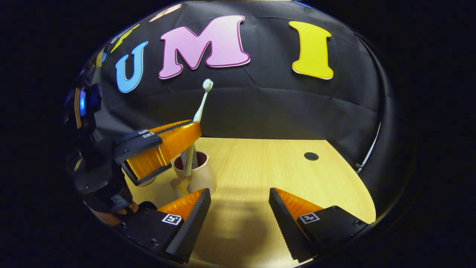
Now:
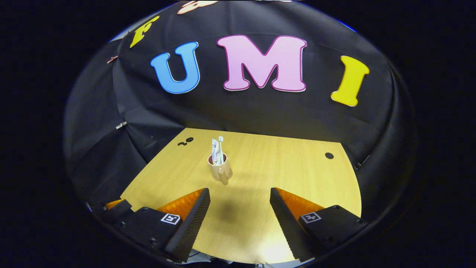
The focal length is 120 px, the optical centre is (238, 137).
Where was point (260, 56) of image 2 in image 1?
[193, 38]
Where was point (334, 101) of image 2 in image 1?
[300, 75]
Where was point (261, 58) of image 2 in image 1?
[195, 39]
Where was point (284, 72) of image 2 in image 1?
[220, 47]
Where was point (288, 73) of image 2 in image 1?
[224, 47]
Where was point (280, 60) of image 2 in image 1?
[215, 36]
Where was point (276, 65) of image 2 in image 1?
[209, 42]
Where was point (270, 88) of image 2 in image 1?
[205, 67]
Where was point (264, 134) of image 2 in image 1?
[212, 135]
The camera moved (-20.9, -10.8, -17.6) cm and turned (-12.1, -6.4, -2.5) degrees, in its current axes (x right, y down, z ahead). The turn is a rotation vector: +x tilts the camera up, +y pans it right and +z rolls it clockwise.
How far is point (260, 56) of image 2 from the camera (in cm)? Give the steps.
Match in image 1: (193, 38)
Lens distortion: too large to triangulate
Depth ≈ 36.2 cm
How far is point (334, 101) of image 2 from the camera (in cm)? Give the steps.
Match in image 1: (300, 75)
Lens distortion: too large to triangulate
Depth ≈ 41.7 cm
